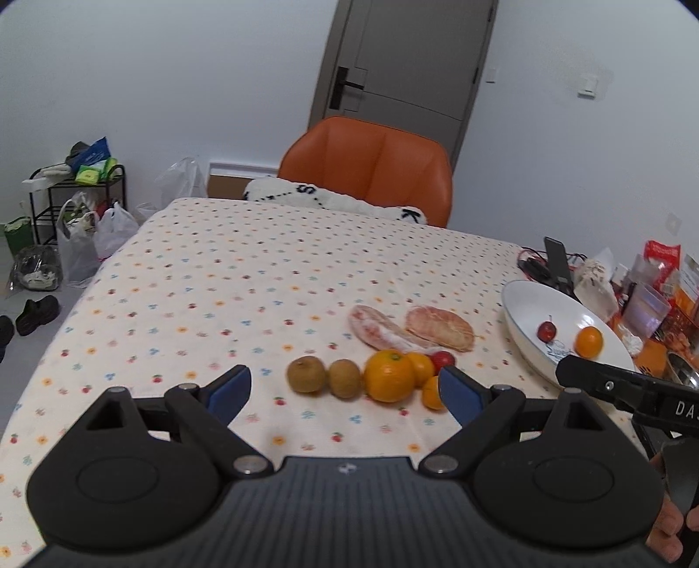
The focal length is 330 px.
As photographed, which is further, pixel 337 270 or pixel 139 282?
pixel 337 270

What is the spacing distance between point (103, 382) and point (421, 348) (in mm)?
247

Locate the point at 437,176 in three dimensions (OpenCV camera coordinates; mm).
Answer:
(234, -300, 783)

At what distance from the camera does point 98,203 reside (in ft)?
4.222

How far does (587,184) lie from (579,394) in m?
1.199

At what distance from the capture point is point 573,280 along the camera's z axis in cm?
49.8

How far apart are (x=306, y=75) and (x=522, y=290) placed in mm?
1535

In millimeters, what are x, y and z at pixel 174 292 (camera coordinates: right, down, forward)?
(-162, 0, 275)

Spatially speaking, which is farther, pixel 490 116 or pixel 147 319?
pixel 490 116

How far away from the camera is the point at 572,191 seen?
3.135ft

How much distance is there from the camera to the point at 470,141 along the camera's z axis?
1.600 metres

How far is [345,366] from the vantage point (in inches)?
8.71

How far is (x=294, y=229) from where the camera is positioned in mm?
453

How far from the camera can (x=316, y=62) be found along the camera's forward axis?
1.336 m

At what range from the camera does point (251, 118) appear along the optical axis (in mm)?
1443

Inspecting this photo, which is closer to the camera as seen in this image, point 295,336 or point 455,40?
point 295,336

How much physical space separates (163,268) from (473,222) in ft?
5.179

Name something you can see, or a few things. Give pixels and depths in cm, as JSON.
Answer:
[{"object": "large orange", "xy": [389, 376], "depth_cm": 21.4}]
